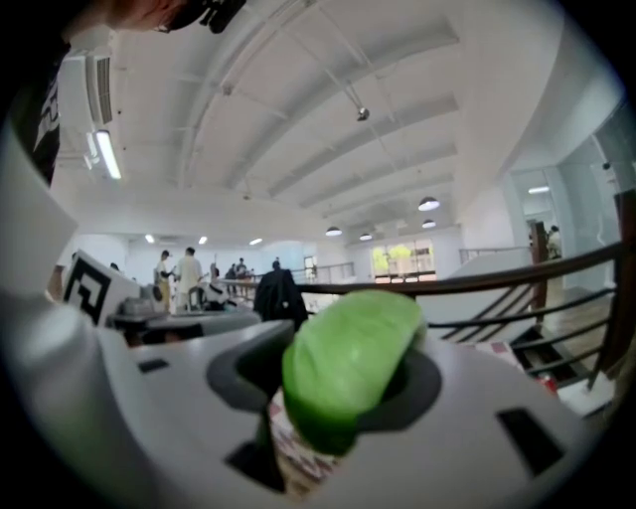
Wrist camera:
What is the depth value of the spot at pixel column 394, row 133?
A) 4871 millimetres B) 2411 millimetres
B)

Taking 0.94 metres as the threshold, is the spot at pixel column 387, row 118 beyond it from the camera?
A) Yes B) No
A)

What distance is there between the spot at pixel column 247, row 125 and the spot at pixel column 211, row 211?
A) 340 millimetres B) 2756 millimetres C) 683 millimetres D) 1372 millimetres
B)

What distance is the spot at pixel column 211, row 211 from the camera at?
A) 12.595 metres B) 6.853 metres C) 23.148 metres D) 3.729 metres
D)

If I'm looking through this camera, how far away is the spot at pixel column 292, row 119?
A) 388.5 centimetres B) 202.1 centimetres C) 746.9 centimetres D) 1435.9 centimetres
B)

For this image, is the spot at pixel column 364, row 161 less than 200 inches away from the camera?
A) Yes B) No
A)

